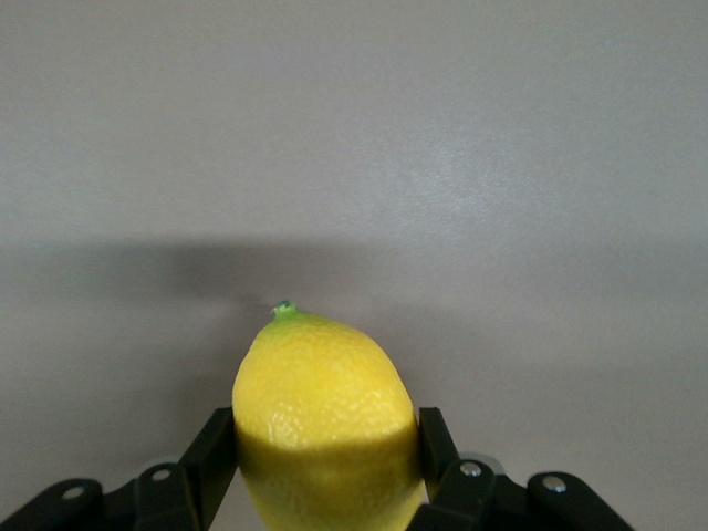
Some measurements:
Of the two, pixel (260, 366) and pixel (276, 196), the one nearest the camera is pixel (260, 366).
The picture puts pixel (17, 318) at a depth of 21.5 cm.
By my estimate, pixel (193, 272) is 21.6 cm from the camera.
The distance between the camera and pixel (91, 248) comes out to 21.3 cm.
